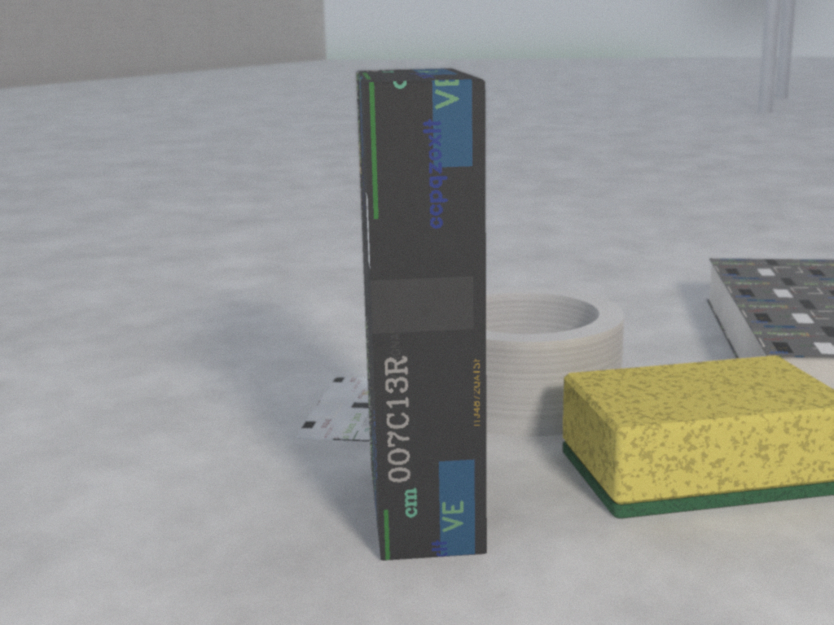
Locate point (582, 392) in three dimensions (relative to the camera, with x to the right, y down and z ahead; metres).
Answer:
(0.071, 0.035, 0.433)

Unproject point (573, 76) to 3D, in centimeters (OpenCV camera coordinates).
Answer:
(52.8, -79.4, 338.2)

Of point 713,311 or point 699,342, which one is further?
point 713,311

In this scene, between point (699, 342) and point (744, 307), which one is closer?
point (744, 307)

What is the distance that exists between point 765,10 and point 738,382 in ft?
5.730

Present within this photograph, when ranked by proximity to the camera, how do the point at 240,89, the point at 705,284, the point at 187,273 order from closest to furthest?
the point at 705,284 < the point at 187,273 < the point at 240,89

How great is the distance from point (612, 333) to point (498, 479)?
0.328 feet

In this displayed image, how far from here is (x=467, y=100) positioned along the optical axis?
330mm

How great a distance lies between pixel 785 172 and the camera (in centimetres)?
126.7

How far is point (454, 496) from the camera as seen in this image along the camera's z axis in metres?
0.370

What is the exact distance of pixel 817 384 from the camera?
433mm

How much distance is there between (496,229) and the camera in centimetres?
96.4

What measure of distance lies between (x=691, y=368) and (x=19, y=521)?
298mm

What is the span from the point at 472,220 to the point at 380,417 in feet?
0.254

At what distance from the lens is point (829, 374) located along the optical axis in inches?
19.65

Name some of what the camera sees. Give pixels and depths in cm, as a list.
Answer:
- box (425, 307): 34.9 cm

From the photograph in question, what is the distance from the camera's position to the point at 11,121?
2207 mm

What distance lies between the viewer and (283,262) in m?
0.849
